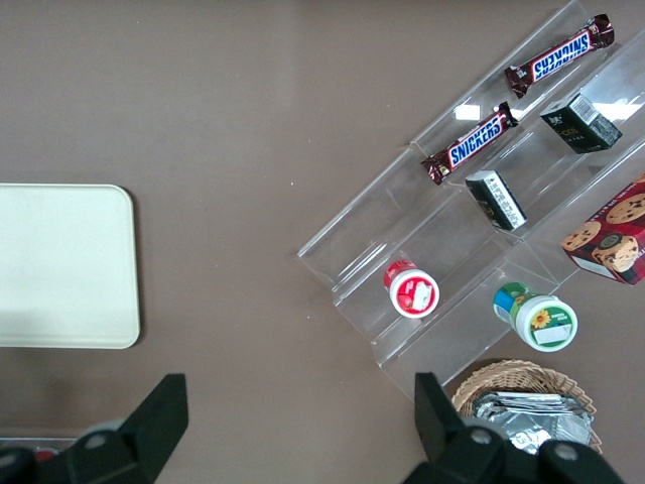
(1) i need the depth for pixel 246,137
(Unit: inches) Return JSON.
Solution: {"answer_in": 23.1}
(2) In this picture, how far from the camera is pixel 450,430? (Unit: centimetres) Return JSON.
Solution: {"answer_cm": 10.5}
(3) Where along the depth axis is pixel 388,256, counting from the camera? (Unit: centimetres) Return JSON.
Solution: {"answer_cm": 58.6}
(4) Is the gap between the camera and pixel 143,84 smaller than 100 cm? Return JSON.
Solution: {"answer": true}
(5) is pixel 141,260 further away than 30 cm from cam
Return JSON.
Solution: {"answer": true}
